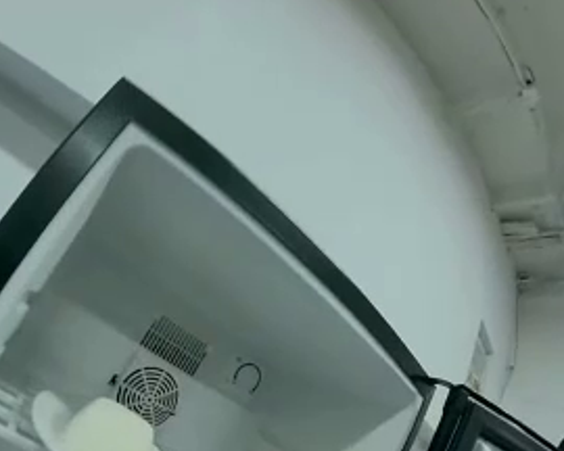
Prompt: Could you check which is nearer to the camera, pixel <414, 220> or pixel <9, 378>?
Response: Pixel <9, 378>.

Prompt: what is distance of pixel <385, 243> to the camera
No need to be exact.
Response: 1.2 metres.

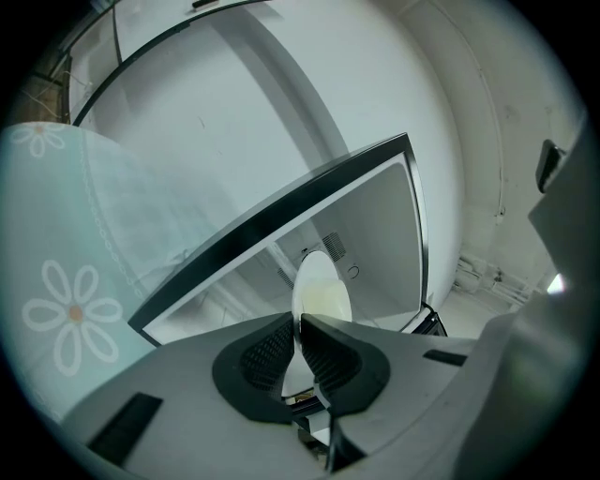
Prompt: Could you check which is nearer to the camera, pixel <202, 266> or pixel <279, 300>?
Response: Pixel <202, 266>.

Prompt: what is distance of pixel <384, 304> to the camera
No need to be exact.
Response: 0.3 metres.

